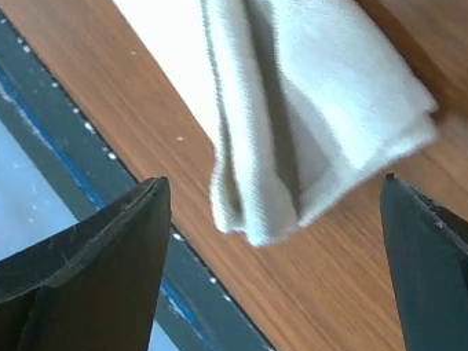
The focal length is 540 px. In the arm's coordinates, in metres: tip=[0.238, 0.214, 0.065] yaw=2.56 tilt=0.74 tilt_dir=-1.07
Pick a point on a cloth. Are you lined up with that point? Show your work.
Cloth: pixel (306, 101)
Where the gripper would land if lowered vertically: (347, 131)
Error right in the picture ≈ -0.016 m
Error up in the picture ≈ 0.005 m
Picture right, in the arm's axes = (cos(yaw), sin(yaw)) = (cos(2.56), sin(2.56)) = (-0.836, 0.549)
Picture up, in the arm's axes = (-sin(yaw), cos(yaw)) = (-0.549, -0.836)
Move = error right * picture right + error up * picture up = -0.016 * (-0.836, 0.549) + 0.005 * (-0.549, -0.836) = (0.011, -0.013) m
Goal = tip + move = (0.238, 0.214) + (0.011, -0.013) = (0.249, 0.201) m
Length of the move = sqrt(0.011^2 + (-0.013)^2) = 0.017 m
Lined up (within 0.02 m)? 0.017 < 0.02, so yes
